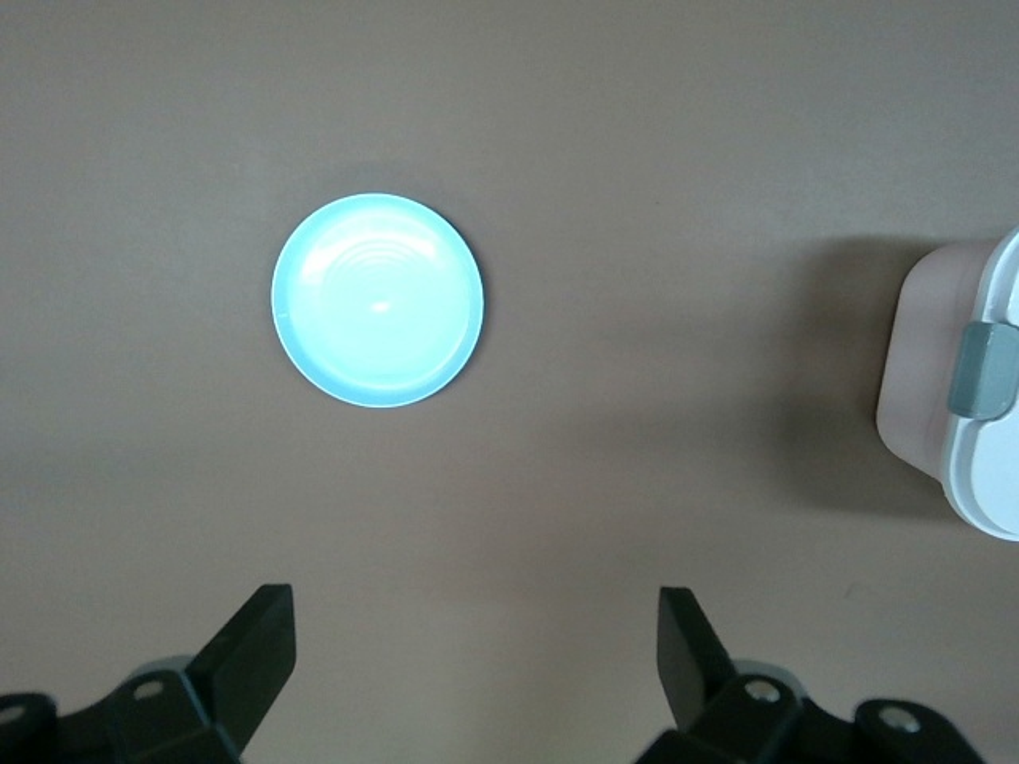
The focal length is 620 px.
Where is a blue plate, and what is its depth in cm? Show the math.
Location: (376, 279)
Endpoints: (377, 194), (377, 406)
Apparent size = 406 - 194 = 212 px
True size ~ 18.5 cm
Distance from the camera = focal length * true size / apparent size = 620 * 18.5 / 212 = 54.1 cm
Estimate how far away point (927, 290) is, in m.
0.49
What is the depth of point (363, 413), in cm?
57.5
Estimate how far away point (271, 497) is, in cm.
58.9
